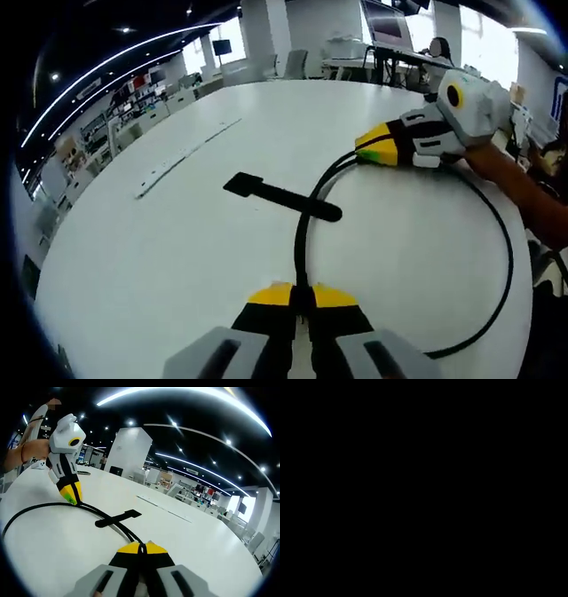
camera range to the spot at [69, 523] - 0.12m
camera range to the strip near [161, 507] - 0.40m
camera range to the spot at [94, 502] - 0.23m
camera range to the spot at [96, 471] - 0.99m
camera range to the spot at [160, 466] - 5.27m
